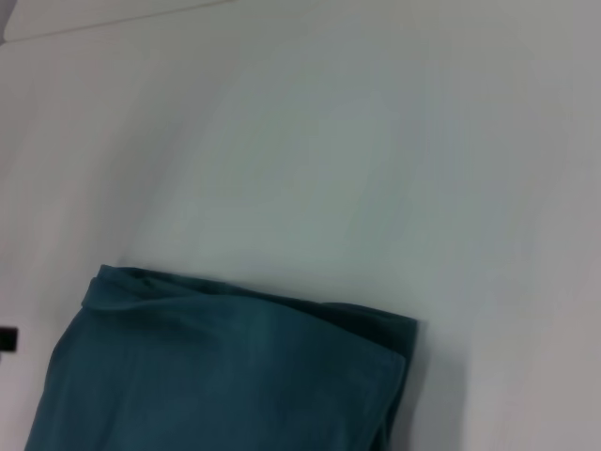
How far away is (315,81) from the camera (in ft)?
1.486

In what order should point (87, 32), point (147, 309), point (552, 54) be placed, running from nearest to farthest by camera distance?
point (552, 54) → point (147, 309) → point (87, 32)

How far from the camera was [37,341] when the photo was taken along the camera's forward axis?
1.678 feet

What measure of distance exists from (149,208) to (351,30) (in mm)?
227

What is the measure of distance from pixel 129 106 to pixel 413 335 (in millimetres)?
401

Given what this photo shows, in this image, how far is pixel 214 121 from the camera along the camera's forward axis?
1.644 ft

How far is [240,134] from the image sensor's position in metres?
0.475

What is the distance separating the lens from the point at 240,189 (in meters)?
0.449

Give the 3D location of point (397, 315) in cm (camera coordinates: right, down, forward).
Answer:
(5.4, 5.1, 33.3)

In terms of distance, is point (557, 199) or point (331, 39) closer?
point (557, 199)

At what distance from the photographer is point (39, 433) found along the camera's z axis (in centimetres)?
42.3

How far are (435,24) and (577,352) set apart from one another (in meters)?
0.246

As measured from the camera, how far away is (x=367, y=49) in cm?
43.6

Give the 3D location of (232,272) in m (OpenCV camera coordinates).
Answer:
(-0.054, 0.032, 0.420)

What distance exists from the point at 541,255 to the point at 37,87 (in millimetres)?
644

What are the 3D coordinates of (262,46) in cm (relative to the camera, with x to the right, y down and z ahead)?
(-3.8, -16.1, 50.6)

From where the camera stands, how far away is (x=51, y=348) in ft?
1.630

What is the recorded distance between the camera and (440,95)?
0.381m

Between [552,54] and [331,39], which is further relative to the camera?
[331,39]

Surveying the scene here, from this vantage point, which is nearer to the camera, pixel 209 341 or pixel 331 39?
pixel 209 341

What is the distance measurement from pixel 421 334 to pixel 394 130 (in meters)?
0.144

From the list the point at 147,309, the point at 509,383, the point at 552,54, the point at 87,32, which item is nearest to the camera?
the point at 509,383

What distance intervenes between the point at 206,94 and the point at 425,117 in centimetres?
22.8
